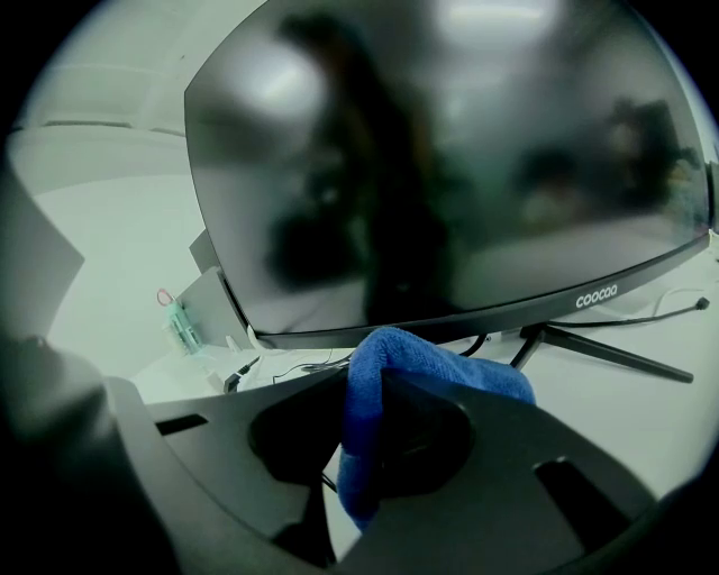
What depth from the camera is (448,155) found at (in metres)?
0.063

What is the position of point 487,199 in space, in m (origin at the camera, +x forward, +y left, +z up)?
(0.065, -0.057, 0.041)

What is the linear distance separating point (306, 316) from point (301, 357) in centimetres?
23.0

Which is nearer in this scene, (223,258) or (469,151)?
(469,151)

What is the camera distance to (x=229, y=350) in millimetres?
453

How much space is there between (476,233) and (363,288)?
71 millimetres

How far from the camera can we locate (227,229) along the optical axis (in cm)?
12.1

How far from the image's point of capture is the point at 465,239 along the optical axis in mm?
75

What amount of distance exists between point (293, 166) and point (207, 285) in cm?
49.7

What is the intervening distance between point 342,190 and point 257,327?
157 millimetres

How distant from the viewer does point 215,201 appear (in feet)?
0.376

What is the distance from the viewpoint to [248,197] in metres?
0.102

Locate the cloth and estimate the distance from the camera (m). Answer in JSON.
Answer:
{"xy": [365, 388], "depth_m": 0.083}

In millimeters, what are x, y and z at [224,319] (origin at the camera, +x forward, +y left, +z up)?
(402, 404, -94)

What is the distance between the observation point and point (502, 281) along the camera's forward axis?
0.282 feet

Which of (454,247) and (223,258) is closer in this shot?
(454,247)

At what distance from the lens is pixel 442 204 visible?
89mm

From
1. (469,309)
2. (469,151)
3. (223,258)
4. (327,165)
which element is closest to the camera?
(469,151)
